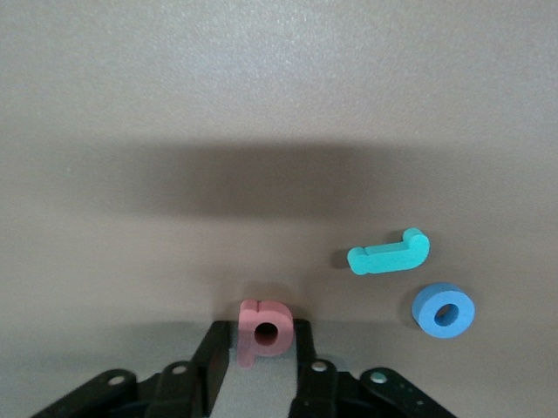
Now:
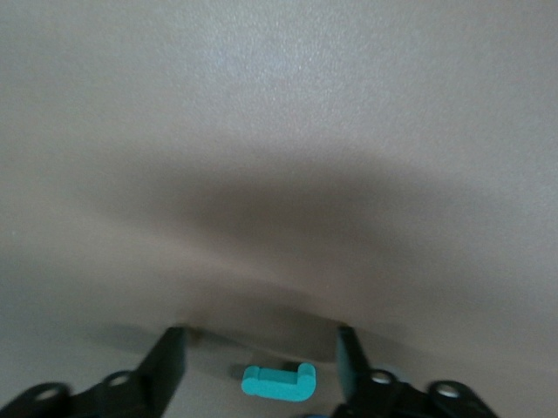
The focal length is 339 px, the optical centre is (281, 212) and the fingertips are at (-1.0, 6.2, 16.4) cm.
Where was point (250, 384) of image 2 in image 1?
[360, 261]
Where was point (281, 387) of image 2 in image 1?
[393, 257]
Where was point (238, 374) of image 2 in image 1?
[342, 262]
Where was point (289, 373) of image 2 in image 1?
[395, 244]
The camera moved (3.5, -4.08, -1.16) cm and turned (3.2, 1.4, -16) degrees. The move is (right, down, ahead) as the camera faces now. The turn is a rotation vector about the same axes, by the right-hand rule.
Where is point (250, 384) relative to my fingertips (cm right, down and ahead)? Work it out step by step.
Match in image 1: (360, 261)
Lens distortion: small
Without the rotation = (360, 261) rotated by (-3.2, -1.4, 16) degrees = (333, 299)
Parallax in y = 299 - 384 = -85 px
Pixels from centre = 299 - 212 = 87 px
Depth = (focal length × move down - pixels from centre × move ahead) / parallax = (339 × (-4.08) - 87 × (-1.16)) / (-85) = (-1383.12 - (-100.92)) / (-85) = -1282.2 / (-85) = 15.1 cm
Right of the camera = (x - centre x) × depth / focal length = (250 - 281) × 15.1 / 339 = -1.4 cm
Down from the camera = (y - centre y) × depth / focal length = (384 - 212) × 15.1 / 339 = 7.7 cm
From the fingertips = (right, down, depth) - fingertips = (-1.4, 7.7, 15.1) - (-1.0, 6.2, 16.4) = (-0.4, 1.5, -1.3) cm
Between the fingers? maybe
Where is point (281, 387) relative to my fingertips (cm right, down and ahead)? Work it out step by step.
Match in image 1: (393, 257)
Lens distortion: small
Without the rotation = (393, 257) rotated by (-3.2, -1.4, 16) degrees = (366, 304)
Parallax in x = 366 - 281 = 85 px
Pixels from centre = 366 - 281 = 85 px
Depth = (focal length × move right - pixels from centre × move ahead) / parallax = (339 × 3.5 - 85 × (-1.16)) / 85 = (1186.5 - (-98.6)) / 85 = 1285.1 / 85 = 15.1 cm
Right of the camera = (x - centre x) × depth / focal length = (281 - 281) × 15.1 / 339 = 0.0 cm
Down from the camera = (y - centre y) × depth / focal length = (387 - 212) × 15.1 / 339 = 7.8 cm
From the fingertips = (right, down, depth) - fingertips = (0.0, 7.8, 15.1) - (-1.0, 6.2, 16.4) = (1.0, 1.6, -1.3) cm
Between the fingers? maybe
